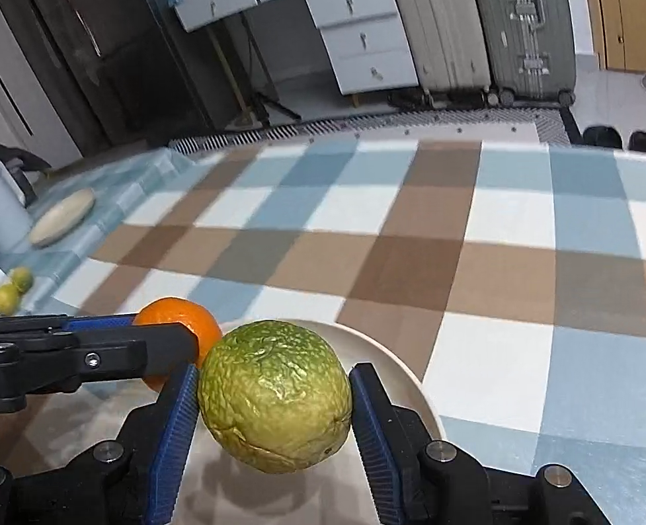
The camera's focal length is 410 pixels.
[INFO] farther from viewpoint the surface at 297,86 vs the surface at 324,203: surface at 297,86
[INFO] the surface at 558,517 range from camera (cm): 5.6
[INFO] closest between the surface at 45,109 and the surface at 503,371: surface at 503,371
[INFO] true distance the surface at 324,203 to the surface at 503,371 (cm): 21.8
